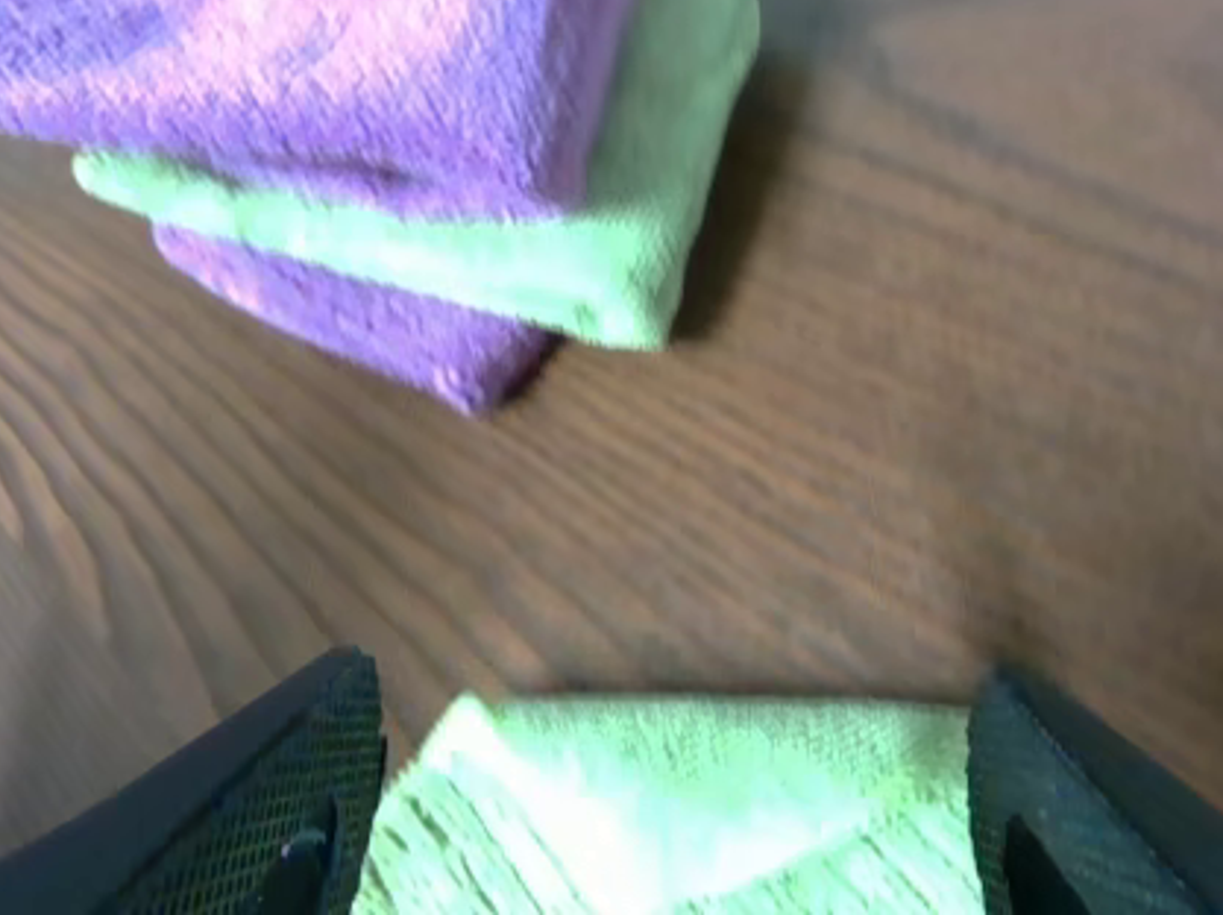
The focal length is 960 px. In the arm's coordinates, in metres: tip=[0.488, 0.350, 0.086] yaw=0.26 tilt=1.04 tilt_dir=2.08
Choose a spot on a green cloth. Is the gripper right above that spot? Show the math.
Green cloth: at (579, 274)
Spot straight below the gripper: (864, 836)
Gap right in the image ≈ -0.046 m
Gap up in the image ≈ 0.113 m
Image right, in the arm's axes = (cos(yaw), sin(yaw)) = (cos(0.26), sin(0.26)) = (0.966, 0.257)
Image up, in the arm's axes = (-sin(yaw), cos(yaw)) = (-0.257, 0.966)
Move = gap right × image right + gap up × image up = -0.046 × (0.966, 0.257) + 0.113 × (-0.257, 0.966) = (-0.073, 0.097) m
Target = tip + move = (0.488, 0.350) + (-0.073, 0.097) = (0.415, 0.447) m
Distance to move = √((-0.073)² + 0.097²) = 0.121 m
Lined up (within 0.02 m)? 0.121 ≥ 0.02, so no
